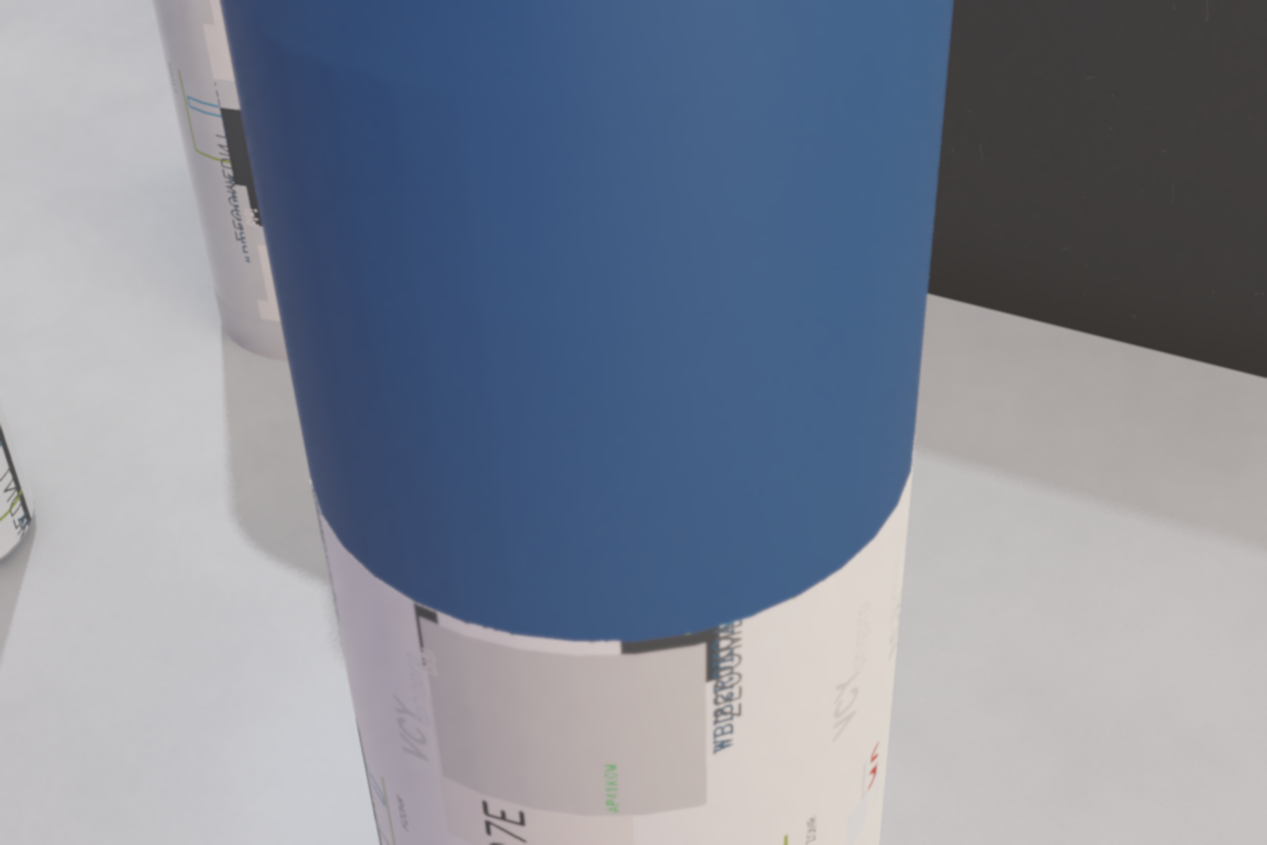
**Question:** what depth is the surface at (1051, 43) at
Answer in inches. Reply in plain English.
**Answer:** The depth at the surface at (1051, 43) is 19 in.

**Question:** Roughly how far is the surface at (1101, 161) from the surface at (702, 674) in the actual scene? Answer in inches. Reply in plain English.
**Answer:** The Euclidean distance from the surface at (1101, 161) to the surface at (702, 674) measures 12 in.

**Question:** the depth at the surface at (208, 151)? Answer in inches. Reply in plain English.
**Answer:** The surface at (208, 151) is at a depth of 20 in.

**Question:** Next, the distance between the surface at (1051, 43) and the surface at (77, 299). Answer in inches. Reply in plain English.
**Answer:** The surface at (1051, 43) and the surface at (77, 299) sit about 12 in from each other.

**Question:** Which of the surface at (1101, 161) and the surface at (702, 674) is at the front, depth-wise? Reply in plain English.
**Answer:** Out of the surface at (1101, 161) and the surface at (702, 674), closest to the camera is the surface at (702, 674).

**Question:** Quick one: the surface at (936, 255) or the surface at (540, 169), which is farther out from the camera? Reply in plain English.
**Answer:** Of the two, the surface at (540, 169) and the surface at (936, 255), the farther is the surface at (936, 255).

